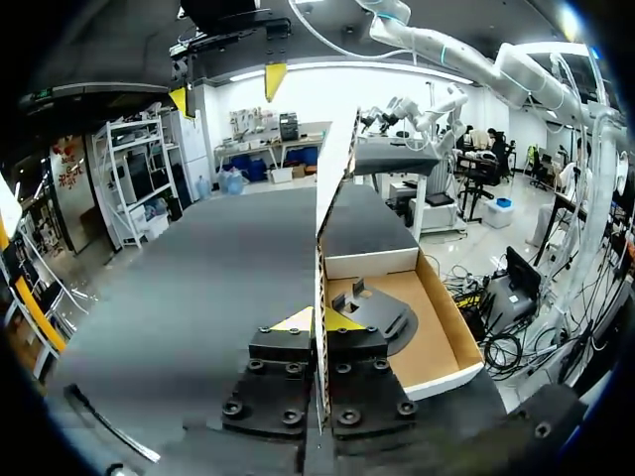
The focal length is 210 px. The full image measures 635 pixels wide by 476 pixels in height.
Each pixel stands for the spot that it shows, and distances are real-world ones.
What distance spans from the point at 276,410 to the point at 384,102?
5.279 meters

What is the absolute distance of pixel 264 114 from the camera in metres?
4.257

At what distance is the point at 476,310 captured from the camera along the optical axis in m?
0.839

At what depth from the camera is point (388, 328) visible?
0.193 metres

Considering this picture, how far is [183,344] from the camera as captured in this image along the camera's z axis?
0.199 m

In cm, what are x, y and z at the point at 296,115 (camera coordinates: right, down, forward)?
(-49.2, -251.2, 397.7)

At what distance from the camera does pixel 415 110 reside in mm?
1159

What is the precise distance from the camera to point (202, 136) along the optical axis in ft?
12.276

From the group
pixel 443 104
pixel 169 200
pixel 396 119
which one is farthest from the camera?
pixel 169 200

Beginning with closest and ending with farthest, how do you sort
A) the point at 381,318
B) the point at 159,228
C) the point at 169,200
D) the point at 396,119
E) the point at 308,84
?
the point at 381,318 → the point at 396,119 → the point at 159,228 → the point at 169,200 → the point at 308,84

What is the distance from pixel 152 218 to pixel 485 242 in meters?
4.229

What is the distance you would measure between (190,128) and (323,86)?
3.023 metres

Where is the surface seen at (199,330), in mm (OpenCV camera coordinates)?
(-157, 129, 222)

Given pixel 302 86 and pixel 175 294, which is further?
pixel 302 86

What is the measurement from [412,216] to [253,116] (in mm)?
4362

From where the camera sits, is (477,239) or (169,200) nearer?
(477,239)

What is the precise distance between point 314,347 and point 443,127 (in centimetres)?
545.7

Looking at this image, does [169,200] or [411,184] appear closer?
[411,184]

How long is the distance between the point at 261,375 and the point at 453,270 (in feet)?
5.502

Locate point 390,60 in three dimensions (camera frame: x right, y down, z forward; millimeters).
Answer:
(1578, -3812, 3281)

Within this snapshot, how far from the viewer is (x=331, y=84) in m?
3.897

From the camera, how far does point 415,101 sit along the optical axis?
1.109 meters

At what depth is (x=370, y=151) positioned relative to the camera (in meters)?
1.555
